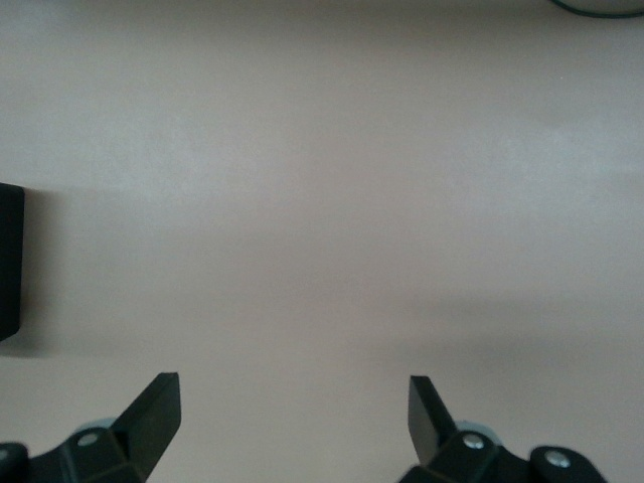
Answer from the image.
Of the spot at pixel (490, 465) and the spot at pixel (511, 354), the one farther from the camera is the spot at pixel (511, 354).
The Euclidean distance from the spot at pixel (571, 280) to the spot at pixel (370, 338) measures 31.6 centimetres.
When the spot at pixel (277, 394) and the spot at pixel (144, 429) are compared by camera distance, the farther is the spot at pixel (277, 394).
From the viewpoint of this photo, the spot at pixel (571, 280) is 58.4 centimetres away.
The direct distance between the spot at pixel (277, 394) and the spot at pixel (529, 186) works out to 49.2 centimetres.
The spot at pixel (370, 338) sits 58.9 centimetres from the camera.
